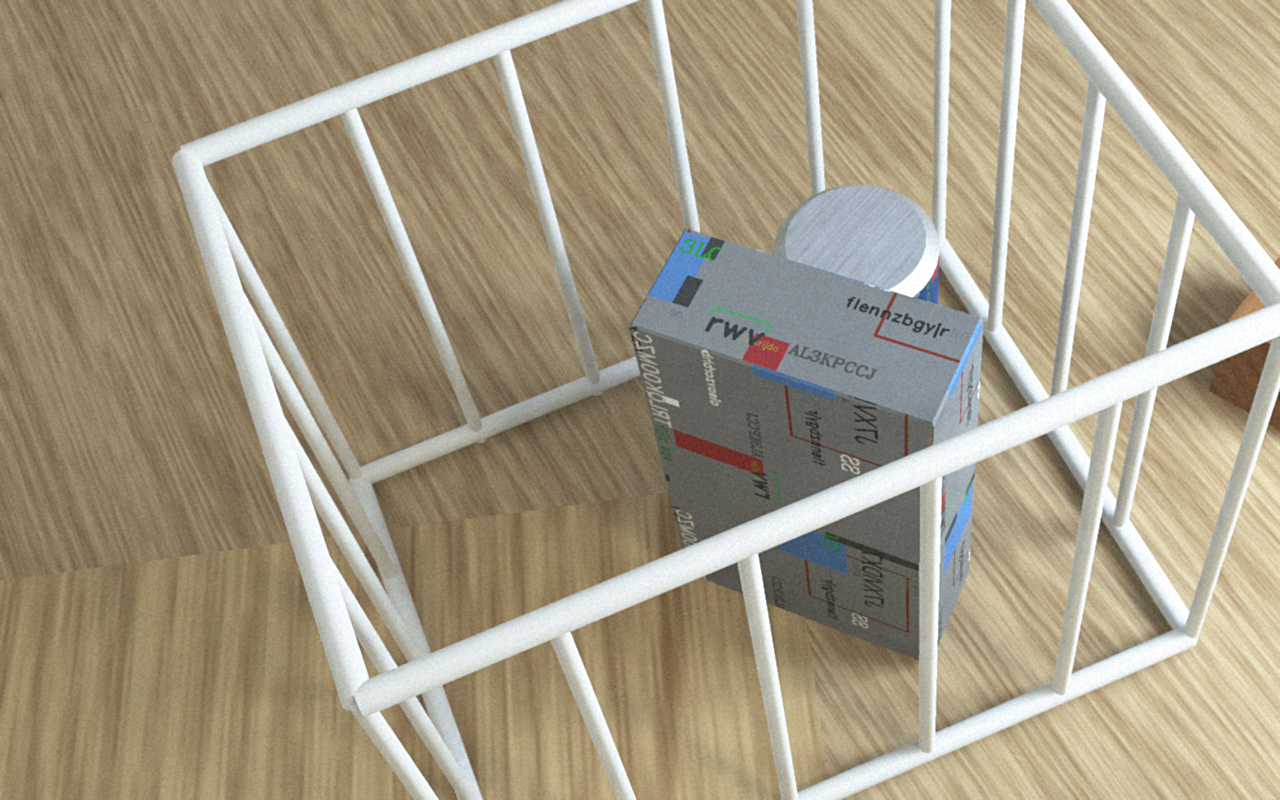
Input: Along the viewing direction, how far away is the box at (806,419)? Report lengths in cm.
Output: 50.4 cm
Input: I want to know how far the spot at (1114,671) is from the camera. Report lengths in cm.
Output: 59.0 cm
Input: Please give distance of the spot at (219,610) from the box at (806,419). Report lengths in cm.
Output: 27.4 cm
